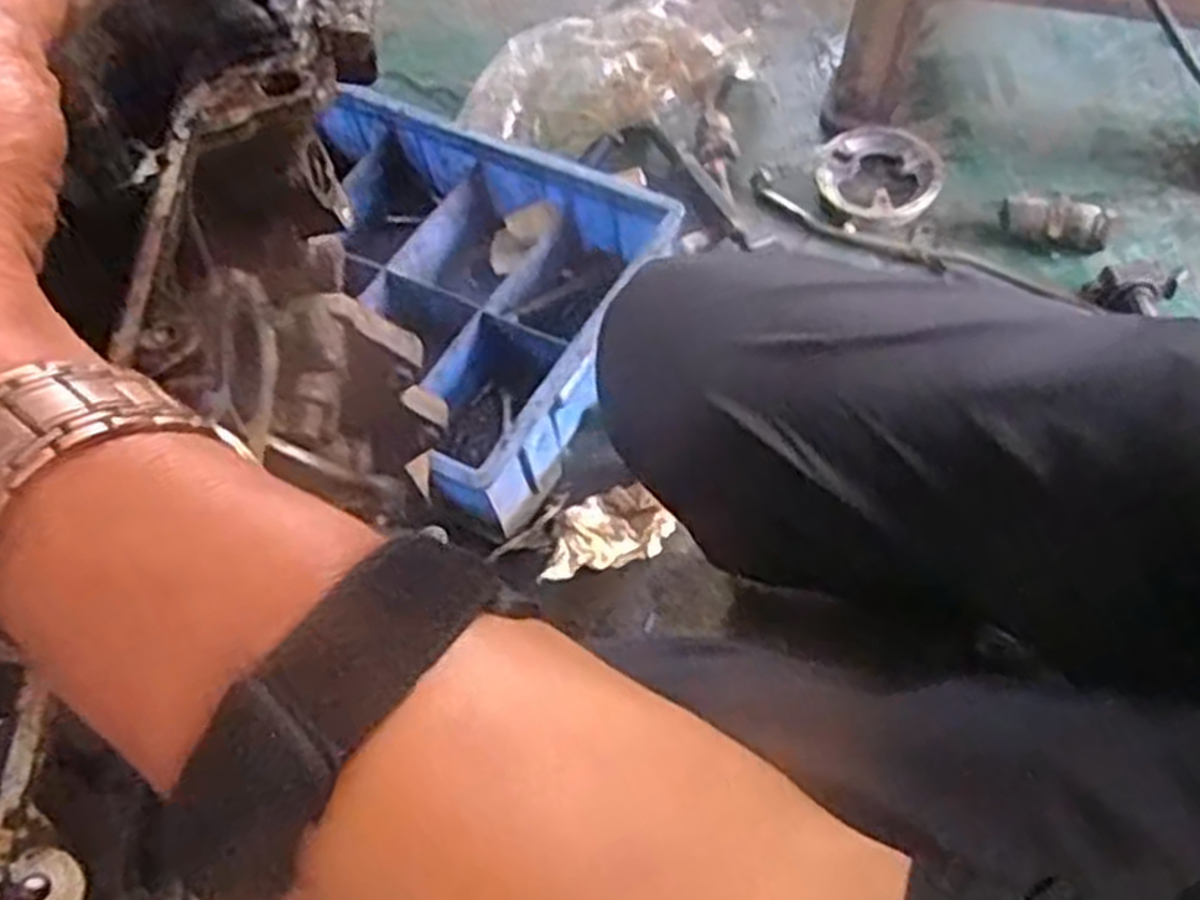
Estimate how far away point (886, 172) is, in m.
0.965
